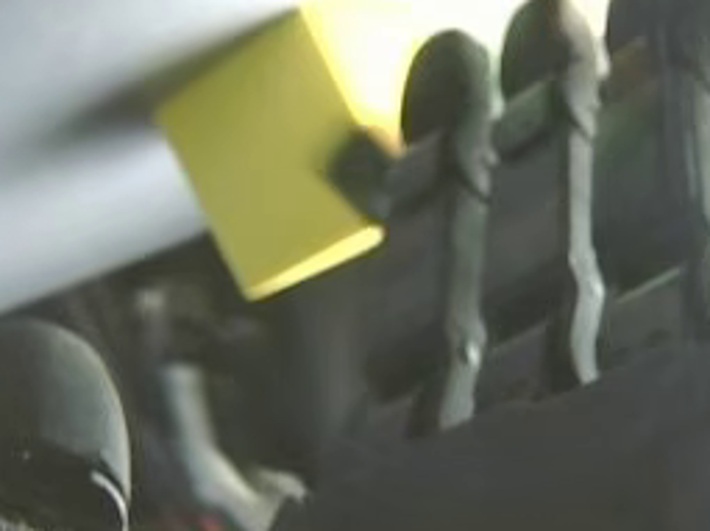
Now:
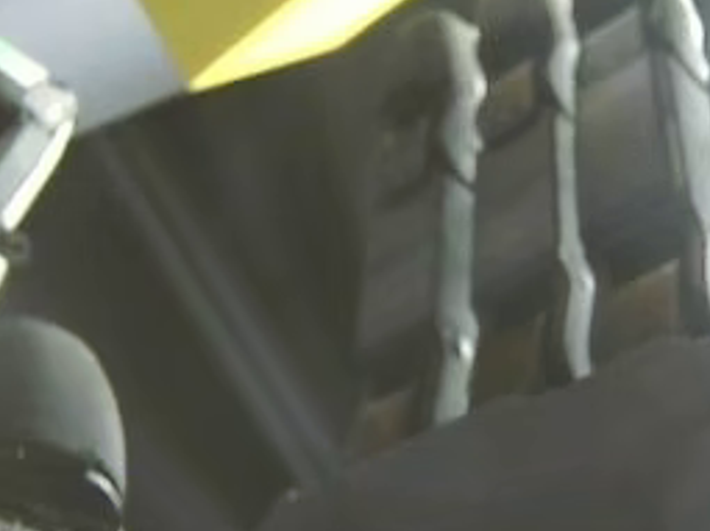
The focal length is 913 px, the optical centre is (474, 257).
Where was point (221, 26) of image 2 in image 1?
[280, 253]
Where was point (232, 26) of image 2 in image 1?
[288, 251]
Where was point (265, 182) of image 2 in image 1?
[219, 338]
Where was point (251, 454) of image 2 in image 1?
out of view
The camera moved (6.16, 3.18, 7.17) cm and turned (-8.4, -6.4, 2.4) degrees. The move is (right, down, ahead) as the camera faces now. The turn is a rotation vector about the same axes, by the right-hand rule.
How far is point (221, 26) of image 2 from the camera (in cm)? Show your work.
In image 1: (280, 253)
Lens distortion: small
Corrected for the turn = (280, 253) rotated by (8.4, 6.4, -2.4) degrees = (380, 125)
Disparity in x = 380 - 221 = 159 px
Pixels from centre = 380 - 474 = -94 px
Depth = (focal length × move right - pixels from centre × move ahead) / disparity = (913 × 6.16 - (-94) × 7.17) / 159 = (5624.08 - (-673.98)) / 159 = 6298.06 / 159 = 39.6 cm
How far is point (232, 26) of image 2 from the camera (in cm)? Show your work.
In image 1: (288, 251)
Lens distortion: small
Corrected for the turn = (288, 251) rotated by (8.4, 6.4, -2.4) degrees = (388, 123)
Disparity in x = 388 - 232 = 156 px
Pixels from centre = 388 - 474 = -86 px
Depth = (focal length × move right - pixels from centre × move ahead) / disparity = (913 × 6.16 - (-86) × 7.17) / 156 = (5624.08 - (-616.62)) / 156 = 6240.7 / 156 = 40.0 cm
